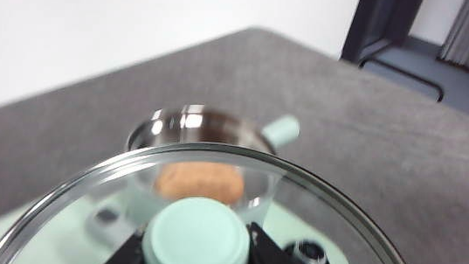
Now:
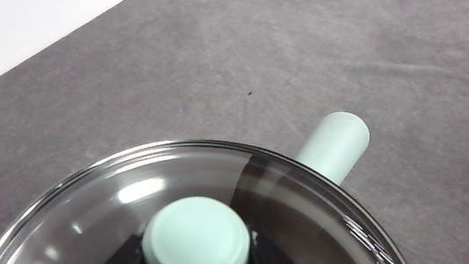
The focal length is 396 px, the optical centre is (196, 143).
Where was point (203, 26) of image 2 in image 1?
[238, 73]
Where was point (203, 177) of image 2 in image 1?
[216, 120]
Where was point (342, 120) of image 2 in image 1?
[289, 121]
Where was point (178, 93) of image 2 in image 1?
[211, 107]
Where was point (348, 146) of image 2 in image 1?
[287, 131]
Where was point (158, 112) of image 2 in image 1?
hidden
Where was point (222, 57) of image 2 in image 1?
[245, 94]
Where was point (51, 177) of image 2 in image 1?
[128, 131]
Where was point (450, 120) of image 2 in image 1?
[374, 160]
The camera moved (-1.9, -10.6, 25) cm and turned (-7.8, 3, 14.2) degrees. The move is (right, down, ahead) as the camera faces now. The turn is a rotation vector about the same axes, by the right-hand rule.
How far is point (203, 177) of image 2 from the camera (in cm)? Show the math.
Same point in image 1: (216, 120)
Lens distortion: small
Corrected for the turn = (216, 120) rotated by (7.8, -3, -14.2) degrees = (183, 64)
Shift in y = 64 − 177 = -113 px
Pixels from centre = 64 − 143 = -79 px
Depth = (focal length × move down − pixels from centre × move ahead) ÷ shift = (396 × (-10.6) − (-79) × 25) ÷ (-113) = (-4197.6 − (-1975)) ÷ (-113) = -2222.6 ÷ (-113) = 19.7 cm
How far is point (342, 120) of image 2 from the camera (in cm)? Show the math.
Same point in image 1: (289, 121)
Lens distortion: small
Corrected for the turn = (289, 121) rotated by (7.8, -3, -14.2) degrees = (254, 47)
Shift in x = 254 − 342 = -88 px
Pixels from centre = 254 − 196 = 58 px
Depth = (focal length × move right − pixels from centre × move ahead) ÷ shift = (396 × (-1.9) − 58 × 25) ÷ (-88) = (-752.4 − 1450) ÷ (-88) = -2202.4 ÷ (-88) = 25.0 cm
